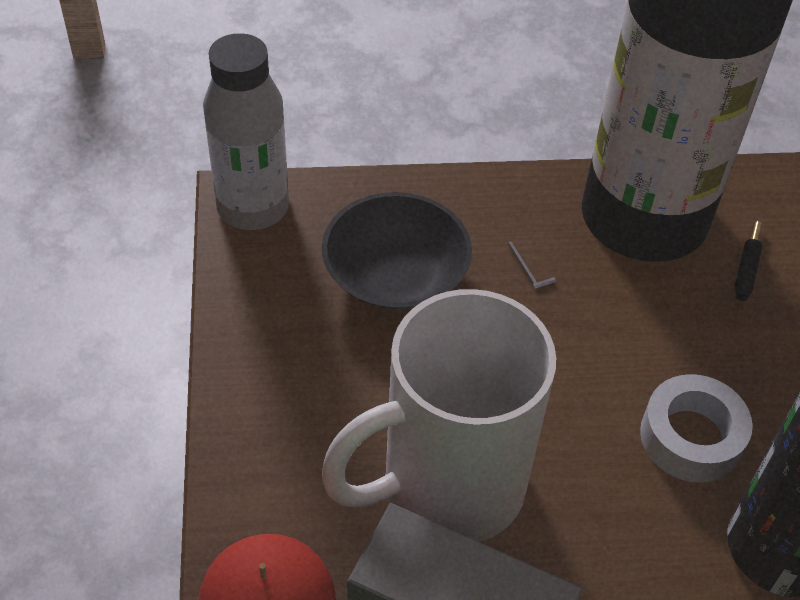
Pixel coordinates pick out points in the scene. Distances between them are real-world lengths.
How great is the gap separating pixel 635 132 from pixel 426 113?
4.110 feet

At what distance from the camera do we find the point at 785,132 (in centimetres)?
184.6

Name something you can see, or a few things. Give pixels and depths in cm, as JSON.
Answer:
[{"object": "bowl", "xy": [396, 249], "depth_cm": 67.2}, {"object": "mug", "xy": [462, 377], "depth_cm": 57.2}]

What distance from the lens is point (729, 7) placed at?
536mm

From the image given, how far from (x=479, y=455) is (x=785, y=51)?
1.66 metres

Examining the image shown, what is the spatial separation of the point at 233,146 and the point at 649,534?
29.1 cm

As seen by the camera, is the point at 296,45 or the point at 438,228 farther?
the point at 296,45

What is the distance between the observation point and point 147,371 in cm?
153.4

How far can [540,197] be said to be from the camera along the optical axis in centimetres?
70.6

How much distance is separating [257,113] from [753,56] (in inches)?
9.81

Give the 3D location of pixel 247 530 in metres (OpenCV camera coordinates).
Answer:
(-0.073, 0.110, 0.567)

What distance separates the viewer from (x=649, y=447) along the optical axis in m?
0.59

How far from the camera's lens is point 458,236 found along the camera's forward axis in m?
0.66

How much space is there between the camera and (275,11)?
1.99 metres

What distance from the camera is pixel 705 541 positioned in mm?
571

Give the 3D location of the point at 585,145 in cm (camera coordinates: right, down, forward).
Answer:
(28.4, -23.6, 181.4)

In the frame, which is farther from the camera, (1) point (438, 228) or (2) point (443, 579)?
(1) point (438, 228)
